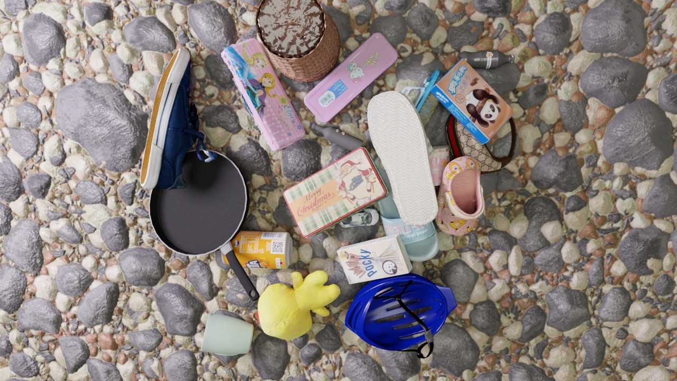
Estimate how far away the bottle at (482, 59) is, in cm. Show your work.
Edges: (458, 60), (514, 58)
Real size across the line of sight ~ 11.3 cm
Apparent size = sqrt((514 - 458)**2 + (60 - 58)**2) = 56 px
Focal length ~ 490 px
Depth = focal length * real size / apparent size = 490 * 11.3 / 56 = 98.9 cm
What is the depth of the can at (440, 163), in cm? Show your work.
Edges: (439, 146), (439, 185)
Real size across the line of sight ~ 8.2 cm
Apparent size = 185 - 146 = 39 px
Depth = focal length * real size / apparent size = 490 * 8.2 / 39 = 103.0 cm
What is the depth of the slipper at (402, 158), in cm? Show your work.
Edges: (381, 92), (430, 222)
Real size across the line of sight ~ 27.6 cm
Apparent size = sqrt((430 - 381)**2 + (222 - 92)**2) = 139 px
Depth = focal length * real size / apparent size = 490 * 27.6 / 139 = 97.3 cm
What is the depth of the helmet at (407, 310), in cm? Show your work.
Edges: (356, 293), (441, 328)
Real size across the line of sight ~ 18.4 cm
Apparent size = sqrt((441 - 356)**2 + (328 - 293)**2) = 92 px
Depth = focal length * real size / apparent size = 490 * 18.4 / 92 = 98.0 cm
